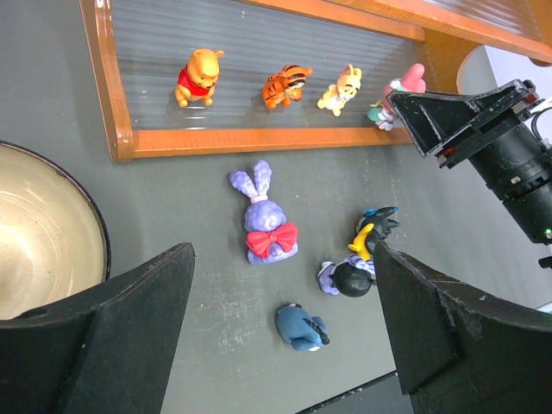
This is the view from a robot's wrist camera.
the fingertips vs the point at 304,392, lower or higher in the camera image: Higher.
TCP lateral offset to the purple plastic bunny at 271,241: Left: 9 mm.
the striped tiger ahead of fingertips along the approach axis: 201 mm.
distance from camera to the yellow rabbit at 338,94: 351 mm.
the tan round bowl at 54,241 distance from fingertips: 148 mm.
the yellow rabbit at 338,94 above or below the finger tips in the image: Above.
